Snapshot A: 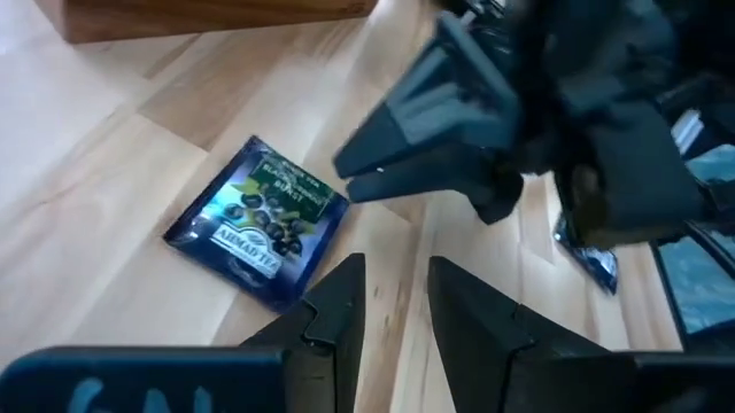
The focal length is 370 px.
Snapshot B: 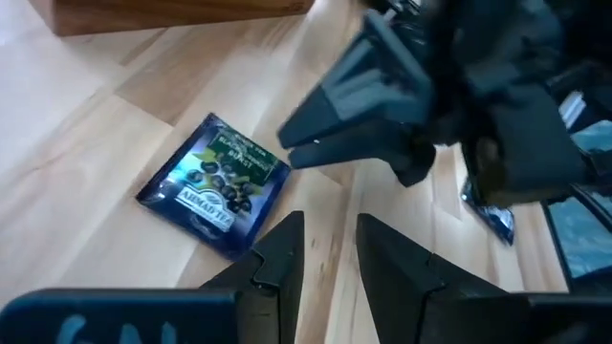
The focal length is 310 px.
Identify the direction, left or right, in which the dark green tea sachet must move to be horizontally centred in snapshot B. right
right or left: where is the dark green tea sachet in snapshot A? left
